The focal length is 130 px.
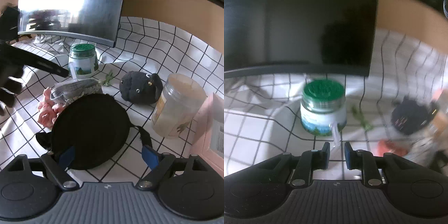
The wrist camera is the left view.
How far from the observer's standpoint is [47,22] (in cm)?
37.7

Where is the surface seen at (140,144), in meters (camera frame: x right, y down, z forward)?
(0.047, 0.053, 0.207)

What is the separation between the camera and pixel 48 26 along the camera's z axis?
0.384 meters

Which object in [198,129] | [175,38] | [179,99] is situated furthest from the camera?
[175,38]

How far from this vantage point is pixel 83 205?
0.040 meters

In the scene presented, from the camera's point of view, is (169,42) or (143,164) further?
(169,42)

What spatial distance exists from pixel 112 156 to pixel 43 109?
143 millimetres

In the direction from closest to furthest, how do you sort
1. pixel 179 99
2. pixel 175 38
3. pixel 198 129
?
pixel 179 99 → pixel 198 129 → pixel 175 38

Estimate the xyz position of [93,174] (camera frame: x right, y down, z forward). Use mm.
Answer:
(-25, 86, 163)

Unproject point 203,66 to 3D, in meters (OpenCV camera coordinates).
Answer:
(0.238, -0.118, 0.261)

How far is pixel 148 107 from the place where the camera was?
264 millimetres

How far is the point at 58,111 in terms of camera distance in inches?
8.23

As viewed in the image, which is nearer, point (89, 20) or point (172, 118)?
point (172, 118)

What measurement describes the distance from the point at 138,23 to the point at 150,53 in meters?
0.097

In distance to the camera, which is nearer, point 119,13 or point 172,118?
point 172,118

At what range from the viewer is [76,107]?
0.180m

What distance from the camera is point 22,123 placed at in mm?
201

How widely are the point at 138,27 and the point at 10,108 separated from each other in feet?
1.291

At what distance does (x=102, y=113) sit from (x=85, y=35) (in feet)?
0.842

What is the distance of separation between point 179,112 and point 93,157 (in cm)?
14.1

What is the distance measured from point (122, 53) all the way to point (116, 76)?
0.280ft

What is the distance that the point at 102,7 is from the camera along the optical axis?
251 mm

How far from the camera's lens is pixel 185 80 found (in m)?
0.183
